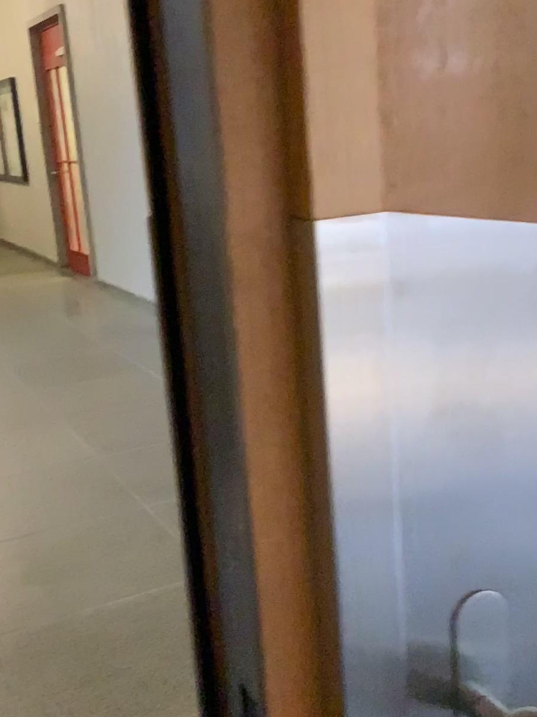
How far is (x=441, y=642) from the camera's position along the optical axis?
2.03 feet

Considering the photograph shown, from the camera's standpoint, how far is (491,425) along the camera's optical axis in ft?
1.97

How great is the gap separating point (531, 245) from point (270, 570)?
25 cm

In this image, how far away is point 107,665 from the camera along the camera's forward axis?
2.57m

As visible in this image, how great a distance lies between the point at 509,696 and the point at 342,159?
14.7 inches

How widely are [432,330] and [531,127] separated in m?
0.14

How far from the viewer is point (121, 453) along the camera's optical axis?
14.1 ft

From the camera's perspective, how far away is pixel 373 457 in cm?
57

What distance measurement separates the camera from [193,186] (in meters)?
0.51

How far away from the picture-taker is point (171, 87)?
1.61ft

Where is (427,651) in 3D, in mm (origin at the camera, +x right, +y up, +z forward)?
(103, -188, 614)

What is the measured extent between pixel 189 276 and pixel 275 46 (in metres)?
0.13

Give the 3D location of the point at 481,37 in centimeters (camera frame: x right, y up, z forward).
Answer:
(12, 19, 55)

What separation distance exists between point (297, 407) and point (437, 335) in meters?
0.11

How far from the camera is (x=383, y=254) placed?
1.78 feet

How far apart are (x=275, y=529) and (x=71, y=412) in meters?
4.43

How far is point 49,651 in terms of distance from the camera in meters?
2.67

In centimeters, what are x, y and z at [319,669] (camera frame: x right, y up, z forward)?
(3, -19, 57)
